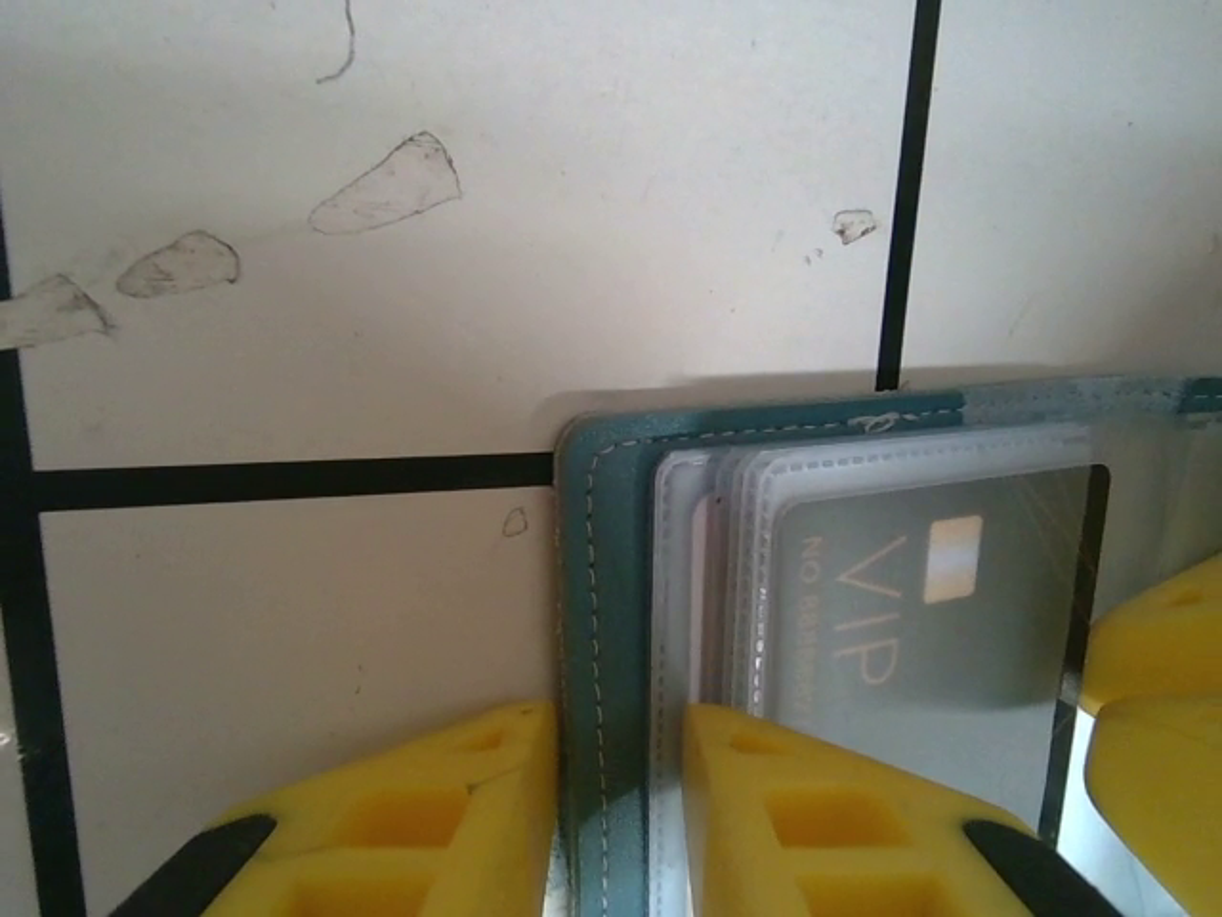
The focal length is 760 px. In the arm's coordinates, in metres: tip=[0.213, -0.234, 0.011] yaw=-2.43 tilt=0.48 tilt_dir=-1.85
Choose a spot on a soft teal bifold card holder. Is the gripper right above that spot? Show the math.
Soft teal bifold card holder: at (608, 457)
Where the gripper would land: (618, 738)
Offset right in the image ≈ -0.002 m
Offset up in the image ≈ 0.036 m
Image right, in the arm's axes = (cos(yaw), sin(yaw)) = (cos(-2.43), sin(-2.43)) = (-0.757, -0.653)
Image up, in the arm's axes = (-sin(yaw), cos(yaw)) = (0.653, -0.757)
Move = offset right * image right + offset up * image up = -0.002 * (-0.757, -0.653) + 0.036 * (0.653, -0.757) = (0.025, -0.026) m
Target = tip + move = (0.213, -0.234) + (0.025, -0.026) = (0.238, -0.260) m
Distance to move = sqrt(0.025^2 + (-0.026)^2) = 0.036 m
Lined up (within 0.02 m)? 0.036 >= 0.02, so no
